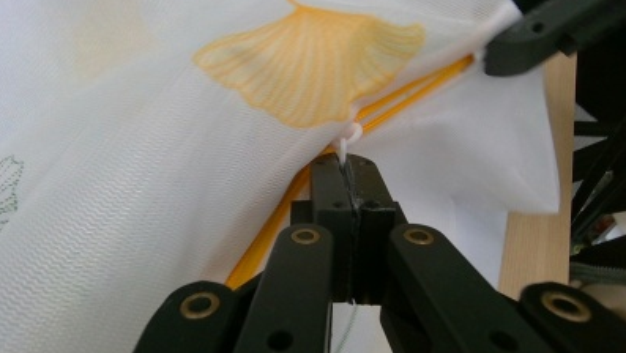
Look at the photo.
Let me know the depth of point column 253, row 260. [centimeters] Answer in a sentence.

The distance from the camera to point column 253, row 260 comes out to 10.7 centimeters.

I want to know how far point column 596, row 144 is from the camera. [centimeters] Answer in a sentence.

The distance between the lens and point column 596, row 144 is 122.7 centimeters.

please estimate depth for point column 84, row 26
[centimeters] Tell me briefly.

Point column 84, row 26 is at a depth of 13.3 centimeters.

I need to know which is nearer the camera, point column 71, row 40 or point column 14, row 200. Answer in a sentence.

Of point column 71, row 40 and point column 14, row 200, the camera is closer to point column 14, row 200.

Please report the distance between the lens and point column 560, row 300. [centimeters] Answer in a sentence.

Seen from the camera, point column 560, row 300 lies at a depth of 5.9 centimeters.

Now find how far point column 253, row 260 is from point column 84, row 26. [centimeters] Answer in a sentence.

distance from point column 84, row 26 to point column 253, row 260 is roughly 11.6 centimeters

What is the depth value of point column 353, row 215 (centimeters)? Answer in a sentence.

From the look of it, point column 353, row 215 is 8.0 centimeters from the camera.

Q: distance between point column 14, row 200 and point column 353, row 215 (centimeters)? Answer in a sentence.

The real-world distance between point column 14, row 200 and point column 353, row 215 is approximately 10.9 centimeters.

